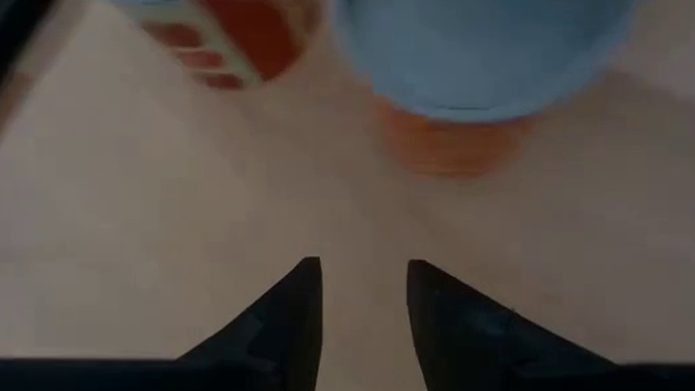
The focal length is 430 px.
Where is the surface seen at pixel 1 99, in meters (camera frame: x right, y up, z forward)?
(-0.198, 0.055, 0.238)

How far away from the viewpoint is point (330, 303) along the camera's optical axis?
0.14m

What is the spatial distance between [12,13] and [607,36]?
289 millimetres

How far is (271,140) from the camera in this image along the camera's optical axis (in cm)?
15.8

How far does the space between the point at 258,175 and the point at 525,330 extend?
0.364 ft

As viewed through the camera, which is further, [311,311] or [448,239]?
[448,239]

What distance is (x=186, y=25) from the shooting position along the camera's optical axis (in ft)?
0.40

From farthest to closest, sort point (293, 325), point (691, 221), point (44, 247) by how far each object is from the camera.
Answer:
point (44, 247) → point (691, 221) → point (293, 325)

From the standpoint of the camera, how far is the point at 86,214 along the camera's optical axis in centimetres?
16.6

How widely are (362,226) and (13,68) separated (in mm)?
235

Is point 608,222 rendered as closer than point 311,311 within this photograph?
No

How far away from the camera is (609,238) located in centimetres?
13.3

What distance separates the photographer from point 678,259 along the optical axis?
12.9 centimetres

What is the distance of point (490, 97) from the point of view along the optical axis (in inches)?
3.56

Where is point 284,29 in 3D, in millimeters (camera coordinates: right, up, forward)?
(-22, 57, 147)

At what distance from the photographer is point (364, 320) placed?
0.463 ft

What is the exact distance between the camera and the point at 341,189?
5.92 inches

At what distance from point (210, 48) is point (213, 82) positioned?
0.03 metres

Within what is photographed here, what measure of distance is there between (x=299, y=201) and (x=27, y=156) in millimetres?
123

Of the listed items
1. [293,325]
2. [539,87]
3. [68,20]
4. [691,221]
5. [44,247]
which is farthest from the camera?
[68,20]

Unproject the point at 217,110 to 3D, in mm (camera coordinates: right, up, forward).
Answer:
(-50, 33, 164)

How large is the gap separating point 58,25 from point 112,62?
10.0 cm
